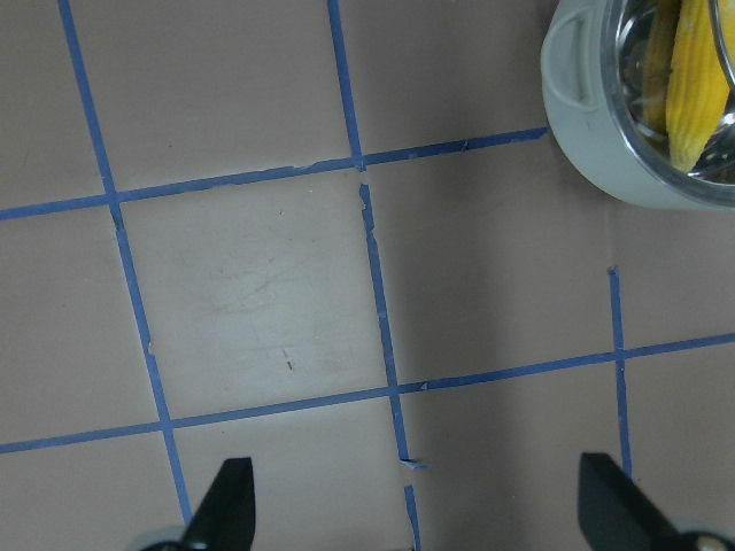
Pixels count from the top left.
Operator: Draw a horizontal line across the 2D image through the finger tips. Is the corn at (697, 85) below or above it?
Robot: Above.
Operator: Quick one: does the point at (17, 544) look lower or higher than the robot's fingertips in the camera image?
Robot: Lower.
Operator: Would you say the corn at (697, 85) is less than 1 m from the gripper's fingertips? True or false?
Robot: True.
